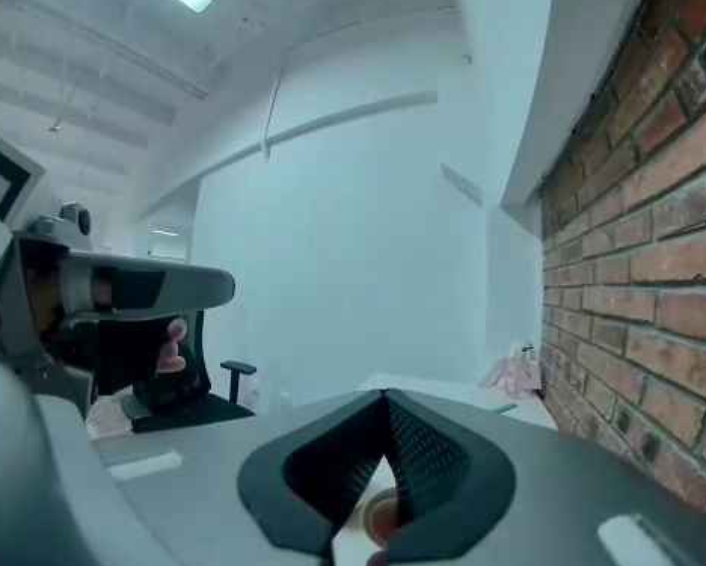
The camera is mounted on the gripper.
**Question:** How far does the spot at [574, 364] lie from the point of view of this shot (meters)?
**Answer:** 0.360 meters

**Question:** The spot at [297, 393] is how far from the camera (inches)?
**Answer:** 52.0 inches

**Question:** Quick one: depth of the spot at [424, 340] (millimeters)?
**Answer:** 961 millimeters

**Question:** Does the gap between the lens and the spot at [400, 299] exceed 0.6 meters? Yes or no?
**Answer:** yes

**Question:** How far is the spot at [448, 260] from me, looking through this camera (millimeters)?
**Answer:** 929 millimeters

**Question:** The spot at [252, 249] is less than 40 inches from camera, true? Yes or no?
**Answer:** no

